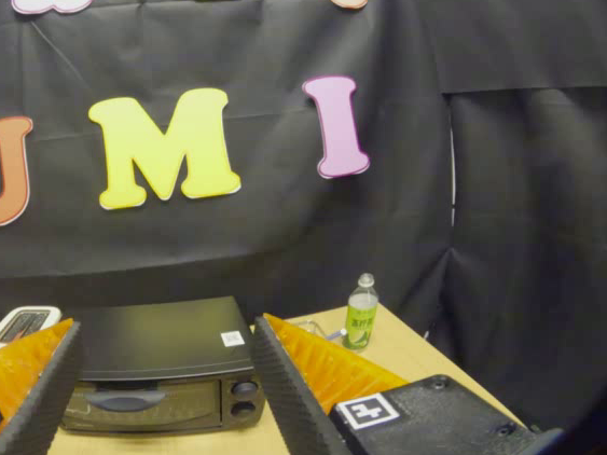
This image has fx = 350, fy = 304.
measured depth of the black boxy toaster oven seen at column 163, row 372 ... 40.7cm
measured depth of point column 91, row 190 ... 69.2cm
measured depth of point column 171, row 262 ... 79.8cm
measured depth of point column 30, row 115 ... 59.2cm
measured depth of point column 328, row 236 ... 96.7cm
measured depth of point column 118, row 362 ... 40.8cm
